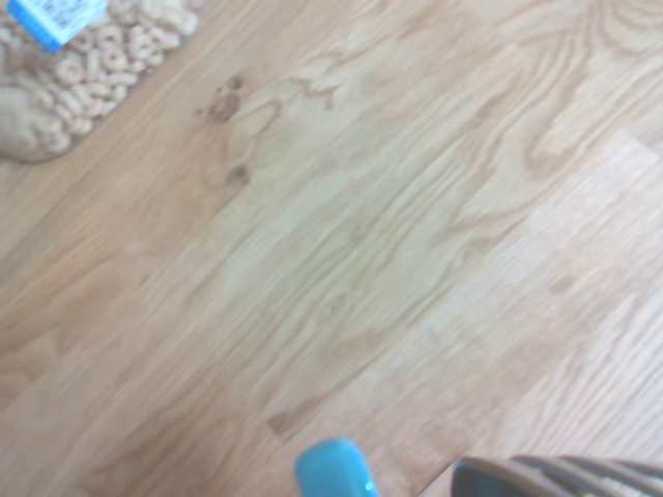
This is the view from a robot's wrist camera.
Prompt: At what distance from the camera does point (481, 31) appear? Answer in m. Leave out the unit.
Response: 0.305

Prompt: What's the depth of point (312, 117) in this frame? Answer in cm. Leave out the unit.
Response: 31.2

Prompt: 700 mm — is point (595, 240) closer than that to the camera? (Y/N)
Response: Y

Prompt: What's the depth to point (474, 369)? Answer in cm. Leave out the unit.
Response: 26.6

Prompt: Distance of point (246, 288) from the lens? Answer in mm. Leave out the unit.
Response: 296

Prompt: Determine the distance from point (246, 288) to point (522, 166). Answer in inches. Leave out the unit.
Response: 5.5

